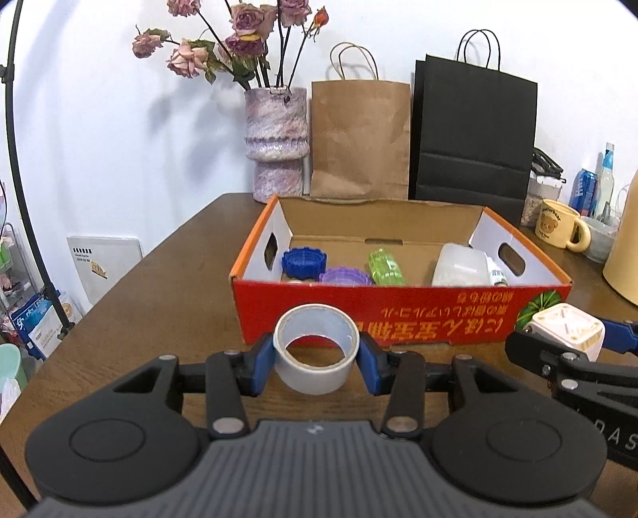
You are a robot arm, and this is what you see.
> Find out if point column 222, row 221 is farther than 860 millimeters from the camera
no
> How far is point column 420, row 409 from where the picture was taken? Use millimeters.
65 millimeters
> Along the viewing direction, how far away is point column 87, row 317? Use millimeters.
279 millimeters
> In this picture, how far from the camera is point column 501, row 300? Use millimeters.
228 millimeters
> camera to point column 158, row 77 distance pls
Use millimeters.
593 millimeters
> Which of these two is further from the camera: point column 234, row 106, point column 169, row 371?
point column 234, row 106
